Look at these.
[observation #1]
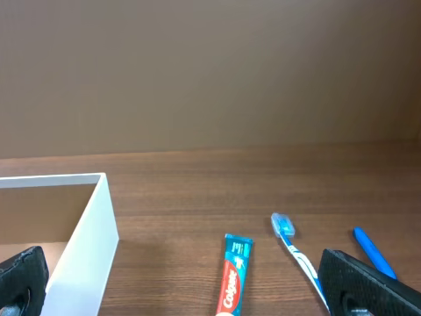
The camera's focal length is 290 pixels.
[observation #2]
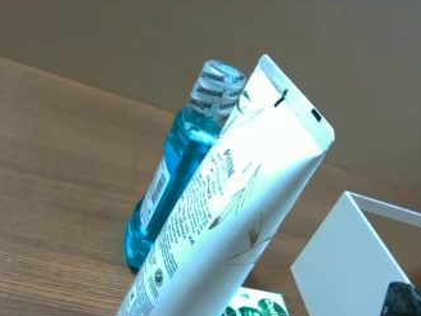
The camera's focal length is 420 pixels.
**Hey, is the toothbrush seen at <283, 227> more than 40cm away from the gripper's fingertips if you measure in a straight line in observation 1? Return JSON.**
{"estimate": false}

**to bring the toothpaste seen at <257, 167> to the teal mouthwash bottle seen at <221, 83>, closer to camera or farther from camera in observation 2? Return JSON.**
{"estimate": "farther"}

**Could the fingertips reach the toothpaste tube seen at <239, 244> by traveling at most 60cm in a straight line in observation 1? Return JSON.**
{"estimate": true}

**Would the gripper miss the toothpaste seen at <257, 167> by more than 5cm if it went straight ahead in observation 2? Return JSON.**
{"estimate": false}

